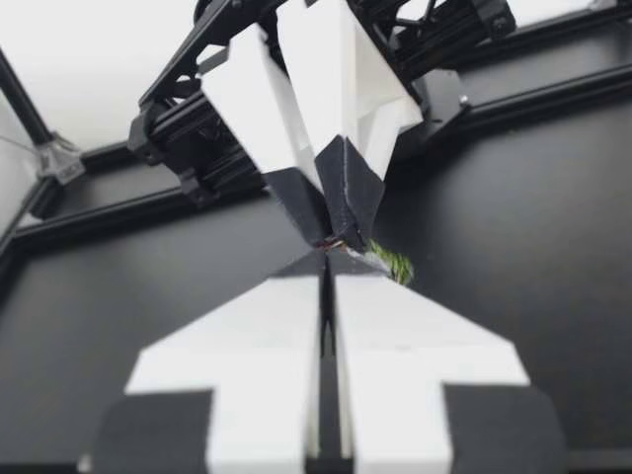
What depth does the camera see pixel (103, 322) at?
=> 0.546 m
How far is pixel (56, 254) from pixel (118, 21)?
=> 0.318 m
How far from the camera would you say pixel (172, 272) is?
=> 0.576 m
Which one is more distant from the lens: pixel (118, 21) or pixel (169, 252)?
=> Pixel (118, 21)
